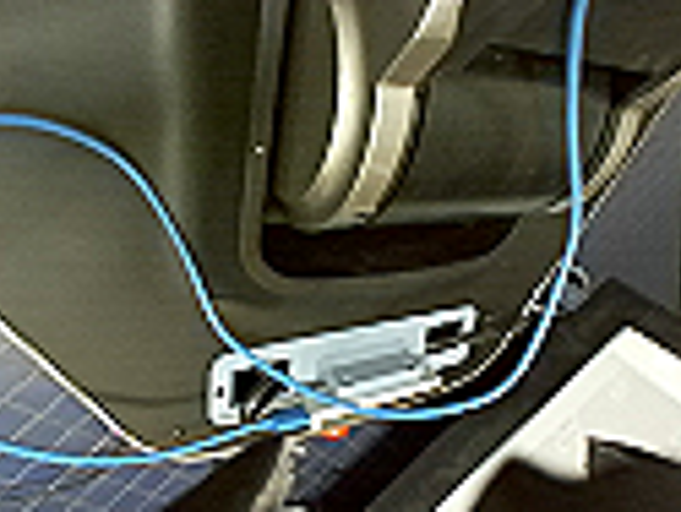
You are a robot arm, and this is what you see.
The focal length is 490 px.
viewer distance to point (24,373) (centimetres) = 58.6
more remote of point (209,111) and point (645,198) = point (645,198)
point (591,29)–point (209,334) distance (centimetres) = 23.6
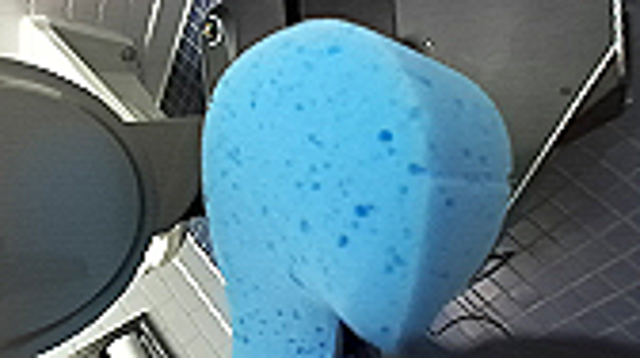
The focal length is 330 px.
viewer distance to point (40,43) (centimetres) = 85.2
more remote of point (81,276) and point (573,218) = point (573,218)
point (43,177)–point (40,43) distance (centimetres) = 98.8
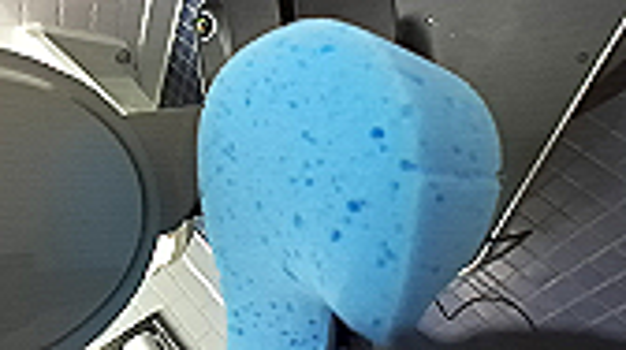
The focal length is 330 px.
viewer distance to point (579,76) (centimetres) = 34.0
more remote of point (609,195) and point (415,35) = point (609,195)
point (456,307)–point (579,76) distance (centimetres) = 62.5
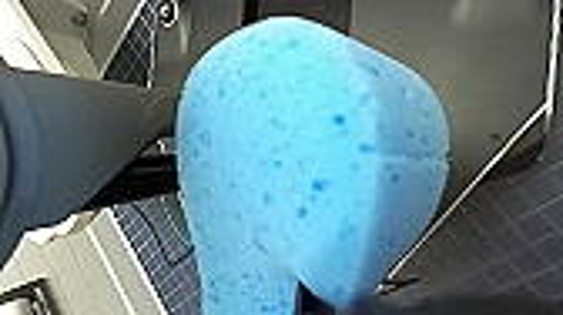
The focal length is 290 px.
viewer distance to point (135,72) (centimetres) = 105.0
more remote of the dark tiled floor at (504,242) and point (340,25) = dark tiled floor at (504,242)
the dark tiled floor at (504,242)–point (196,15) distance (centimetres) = 77.6
